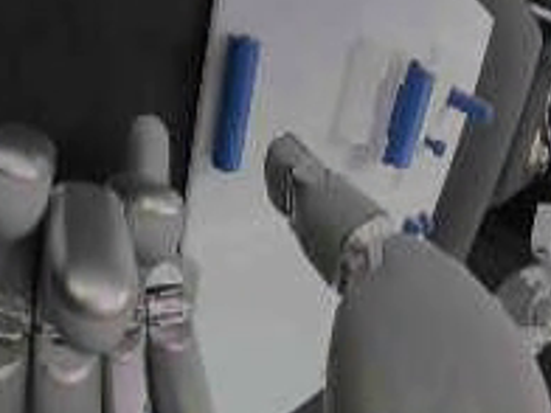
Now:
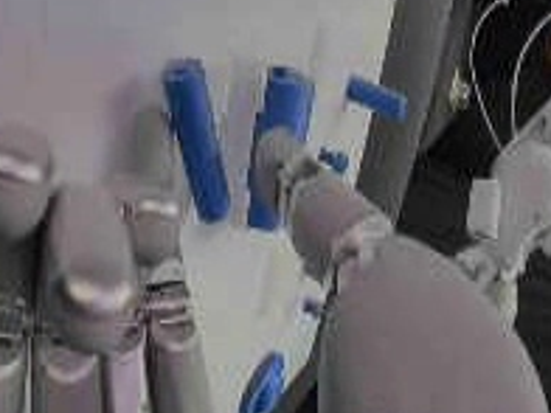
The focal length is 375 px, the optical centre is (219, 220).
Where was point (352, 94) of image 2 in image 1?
[451, 100]
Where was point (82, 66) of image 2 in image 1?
[324, 15]
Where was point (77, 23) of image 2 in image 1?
out of view
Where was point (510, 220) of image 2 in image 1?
out of view
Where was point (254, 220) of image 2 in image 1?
[388, 152]
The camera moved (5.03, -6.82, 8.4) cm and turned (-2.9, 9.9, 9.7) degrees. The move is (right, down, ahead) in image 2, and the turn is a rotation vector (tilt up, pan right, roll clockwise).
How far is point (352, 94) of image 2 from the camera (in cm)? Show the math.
Match in image 1: (451, 100)
Lens distortion: too large to triangulate
Depth ≈ 25.4 cm
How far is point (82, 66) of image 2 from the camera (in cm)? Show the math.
Match in image 1: (324, 15)
Lens distortion: too large to triangulate
Depth ≈ 10.9 cm
